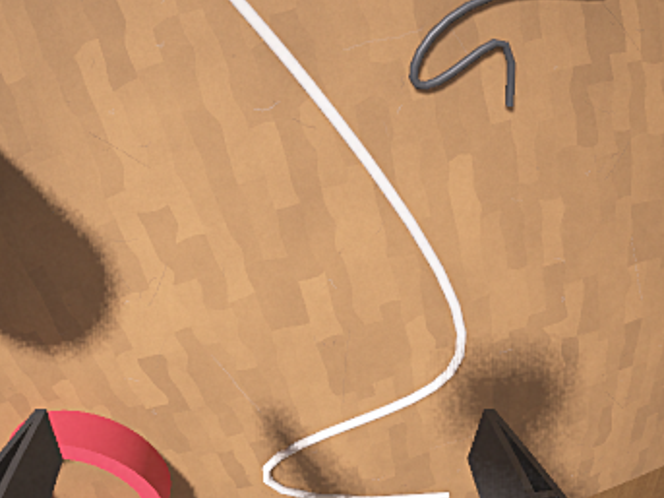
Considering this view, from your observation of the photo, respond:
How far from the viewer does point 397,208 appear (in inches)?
7.94

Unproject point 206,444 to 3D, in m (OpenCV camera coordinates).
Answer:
(-0.063, 0.097, 0.246)

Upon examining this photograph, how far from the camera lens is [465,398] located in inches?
9.99

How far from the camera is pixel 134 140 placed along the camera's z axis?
181 millimetres

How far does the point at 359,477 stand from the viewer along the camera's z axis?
0.27m

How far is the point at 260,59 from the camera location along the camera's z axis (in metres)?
0.18

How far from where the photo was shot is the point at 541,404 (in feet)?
0.86

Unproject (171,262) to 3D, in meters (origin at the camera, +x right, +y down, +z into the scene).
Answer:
(-0.064, 0.005, 0.203)

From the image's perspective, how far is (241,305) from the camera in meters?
0.21

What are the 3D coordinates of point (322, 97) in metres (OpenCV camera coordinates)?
(-0.003, -0.053, 0.180)

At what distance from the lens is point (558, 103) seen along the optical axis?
0.640 feet

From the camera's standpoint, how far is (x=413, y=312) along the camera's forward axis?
228 millimetres
